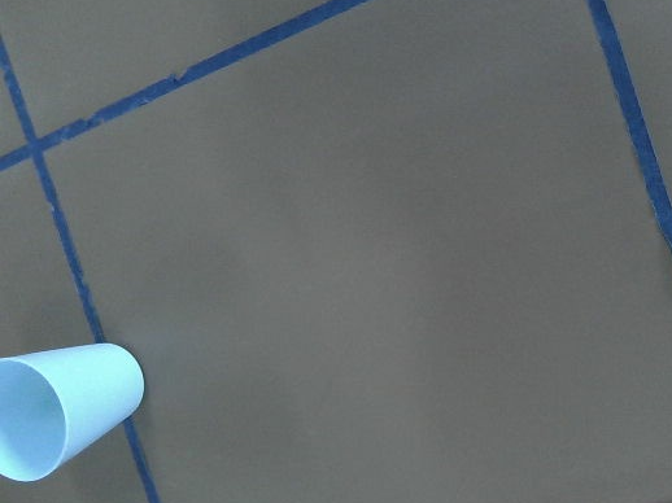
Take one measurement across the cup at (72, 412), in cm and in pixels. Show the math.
Actual size: about 7.0 cm
Endpoints: (72, 348), (72, 456)
Size in pixels = 456 - 348 = 108 px
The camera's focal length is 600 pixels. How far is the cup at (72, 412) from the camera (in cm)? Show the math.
Distance = focal length * actual size / size in pixels = 600 * 7.0 / 108 = 38.9 cm
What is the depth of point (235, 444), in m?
0.421
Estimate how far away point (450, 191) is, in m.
0.367
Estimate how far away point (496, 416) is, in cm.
37.4
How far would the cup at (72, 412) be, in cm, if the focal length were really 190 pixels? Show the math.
Distance = focal length * actual size / size in pixels = 190 * 7.0 / 108 = 12.3 cm
